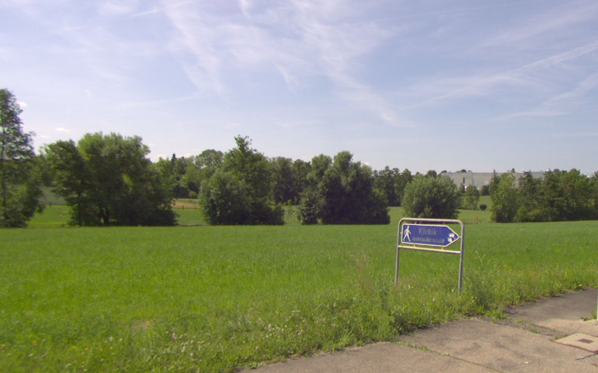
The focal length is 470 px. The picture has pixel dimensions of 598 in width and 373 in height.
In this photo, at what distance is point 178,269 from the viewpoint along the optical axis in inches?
510

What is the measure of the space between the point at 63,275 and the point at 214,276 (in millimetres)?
3585

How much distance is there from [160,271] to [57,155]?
5530 cm

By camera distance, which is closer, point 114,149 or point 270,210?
point 114,149

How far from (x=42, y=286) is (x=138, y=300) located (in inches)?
114

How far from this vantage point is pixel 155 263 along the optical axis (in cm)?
1508

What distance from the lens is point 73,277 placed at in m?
12.3

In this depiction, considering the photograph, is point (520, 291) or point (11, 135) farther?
point (11, 135)

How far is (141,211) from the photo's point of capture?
65.8m

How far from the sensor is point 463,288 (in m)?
7.12

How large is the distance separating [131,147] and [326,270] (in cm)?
5792

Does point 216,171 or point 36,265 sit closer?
point 36,265

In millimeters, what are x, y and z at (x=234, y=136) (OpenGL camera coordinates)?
(-10026, 7544, -77762)

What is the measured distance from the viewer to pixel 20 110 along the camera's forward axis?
61.5 meters

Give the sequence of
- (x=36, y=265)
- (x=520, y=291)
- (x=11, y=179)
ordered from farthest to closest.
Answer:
(x=11, y=179)
(x=36, y=265)
(x=520, y=291)

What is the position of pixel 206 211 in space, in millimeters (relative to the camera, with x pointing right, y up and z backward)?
(-14022, -3783, -74378)

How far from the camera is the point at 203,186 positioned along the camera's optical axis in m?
73.7

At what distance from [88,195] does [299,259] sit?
5340cm

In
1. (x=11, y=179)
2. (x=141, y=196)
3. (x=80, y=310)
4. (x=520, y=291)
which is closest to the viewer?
(x=520, y=291)

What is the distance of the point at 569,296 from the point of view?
295 inches

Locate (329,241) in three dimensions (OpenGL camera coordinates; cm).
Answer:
(185, -315, -2802)

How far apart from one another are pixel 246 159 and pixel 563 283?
229ft

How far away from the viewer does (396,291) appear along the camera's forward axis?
7.15m
